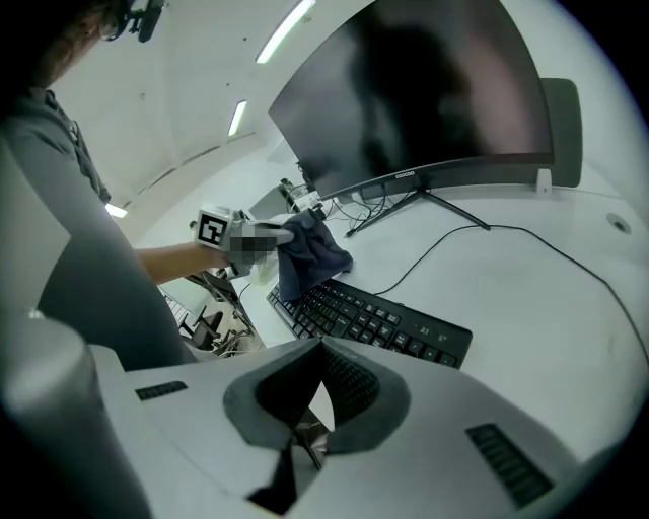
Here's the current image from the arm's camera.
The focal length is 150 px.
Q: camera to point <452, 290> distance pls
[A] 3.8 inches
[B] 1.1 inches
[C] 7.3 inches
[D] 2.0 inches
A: [C] 7.3 inches
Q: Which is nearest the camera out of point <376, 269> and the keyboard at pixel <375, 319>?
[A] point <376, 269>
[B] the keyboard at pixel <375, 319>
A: [B] the keyboard at pixel <375, 319>
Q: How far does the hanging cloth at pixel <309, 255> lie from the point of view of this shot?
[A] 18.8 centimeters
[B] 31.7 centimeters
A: [B] 31.7 centimeters
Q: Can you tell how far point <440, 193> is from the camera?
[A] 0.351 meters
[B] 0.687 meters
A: [A] 0.351 meters
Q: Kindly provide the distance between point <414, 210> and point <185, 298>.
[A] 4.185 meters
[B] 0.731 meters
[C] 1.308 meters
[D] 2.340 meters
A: [A] 4.185 meters
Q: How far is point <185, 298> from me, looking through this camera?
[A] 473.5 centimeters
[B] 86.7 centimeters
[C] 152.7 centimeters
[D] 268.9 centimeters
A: [D] 268.9 centimeters
